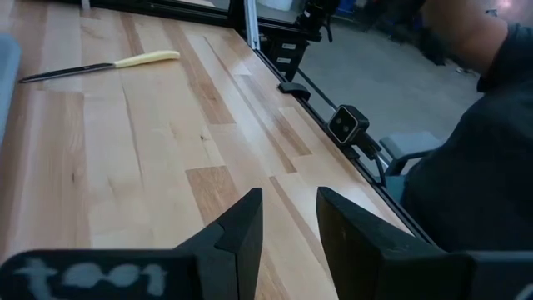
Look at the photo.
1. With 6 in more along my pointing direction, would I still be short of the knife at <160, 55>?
yep
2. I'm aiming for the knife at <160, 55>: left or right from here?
It's left for the knife at <160, 55>.
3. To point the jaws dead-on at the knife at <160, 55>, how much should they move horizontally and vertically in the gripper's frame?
Move the gripper 7.3 in to the left and 2.2 in up.
